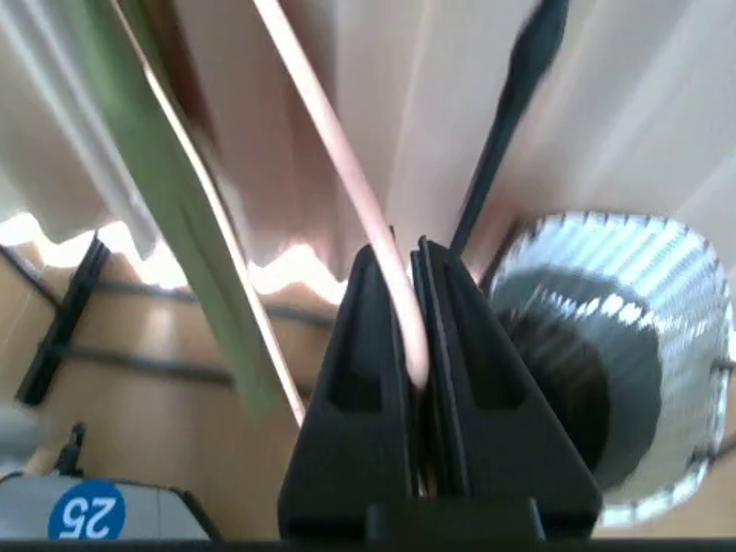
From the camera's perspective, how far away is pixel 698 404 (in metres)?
0.612

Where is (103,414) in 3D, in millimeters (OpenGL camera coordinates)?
(-532, -279, -989)

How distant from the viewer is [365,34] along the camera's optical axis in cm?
62.4

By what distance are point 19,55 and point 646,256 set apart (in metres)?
0.962

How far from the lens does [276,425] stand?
100.5cm

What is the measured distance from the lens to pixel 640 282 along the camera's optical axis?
2.655ft

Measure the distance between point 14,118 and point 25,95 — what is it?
0.086 m

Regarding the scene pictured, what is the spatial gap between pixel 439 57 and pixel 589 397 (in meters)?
0.650

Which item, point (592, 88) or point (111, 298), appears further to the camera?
point (111, 298)

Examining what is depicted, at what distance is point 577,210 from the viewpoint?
842 millimetres

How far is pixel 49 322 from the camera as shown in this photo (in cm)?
105.5

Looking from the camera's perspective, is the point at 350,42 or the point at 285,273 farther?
the point at 285,273

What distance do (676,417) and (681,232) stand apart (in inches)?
10.56

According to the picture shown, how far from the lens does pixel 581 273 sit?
87.2 cm

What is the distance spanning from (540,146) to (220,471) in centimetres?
82.5

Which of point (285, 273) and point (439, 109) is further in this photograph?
point (285, 273)

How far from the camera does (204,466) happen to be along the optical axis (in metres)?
0.962

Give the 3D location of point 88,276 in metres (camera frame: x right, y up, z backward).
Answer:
(-0.618, -0.002, -1.088)

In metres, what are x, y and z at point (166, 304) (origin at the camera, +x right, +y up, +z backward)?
(-0.442, -0.062, -1.082)

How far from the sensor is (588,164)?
0.755 metres

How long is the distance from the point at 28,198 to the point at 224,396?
1.887ft
